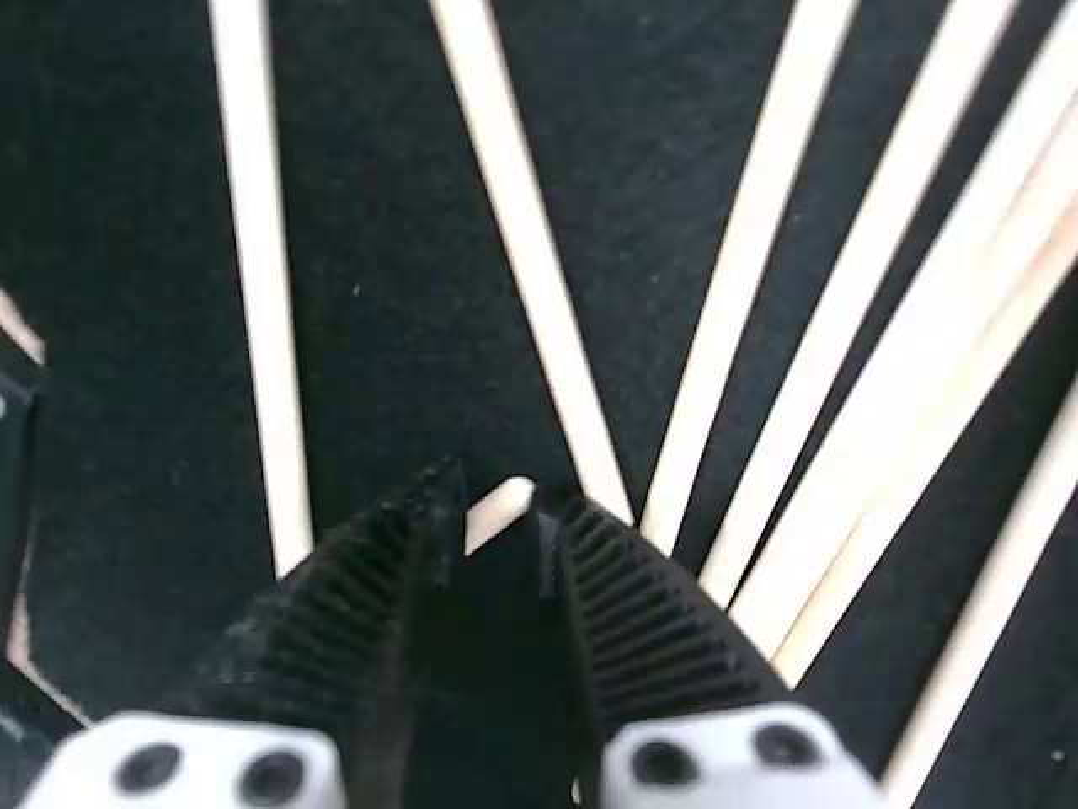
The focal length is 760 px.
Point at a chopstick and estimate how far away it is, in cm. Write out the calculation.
Pixel: (501, 508)
Endpoints: (465, 535), (533, 482)
Apparent span = sqrt((533 - 465)**2 + (535 - 482)**2) = 86 px
Real span ~ 1.5 cm
Distance = focal length * real span / apparent span = 760 * 1.5 / 86 = 13.3 cm
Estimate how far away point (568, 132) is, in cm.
9.9
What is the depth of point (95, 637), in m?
0.14
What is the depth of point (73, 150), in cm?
10.6
